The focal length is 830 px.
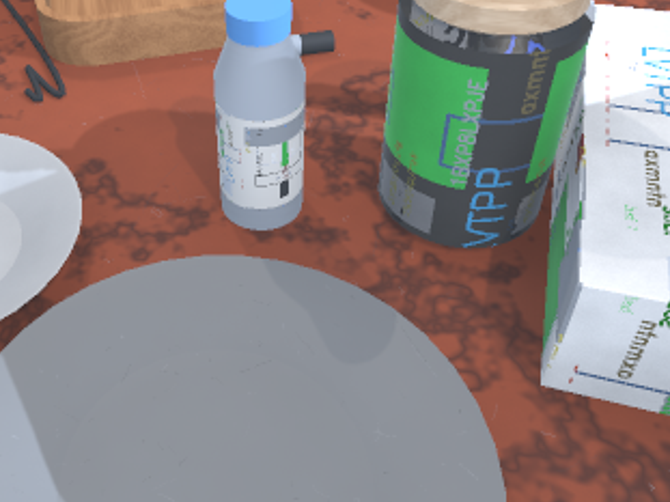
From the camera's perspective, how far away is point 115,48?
53.5cm

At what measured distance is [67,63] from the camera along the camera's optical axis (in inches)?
21.27

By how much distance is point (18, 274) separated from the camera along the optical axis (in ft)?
1.311

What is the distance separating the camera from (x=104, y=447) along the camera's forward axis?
1.133 ft

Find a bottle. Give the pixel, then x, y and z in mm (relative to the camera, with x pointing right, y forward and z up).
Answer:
(259, 110), at (-35, 384, 65)

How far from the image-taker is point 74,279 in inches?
16.20

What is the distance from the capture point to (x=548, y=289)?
1.368ft

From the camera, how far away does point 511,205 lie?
1.367 ft

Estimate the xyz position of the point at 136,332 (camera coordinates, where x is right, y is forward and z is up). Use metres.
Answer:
(-0.091, 0.379, -0.038)

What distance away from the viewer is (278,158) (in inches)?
16.09
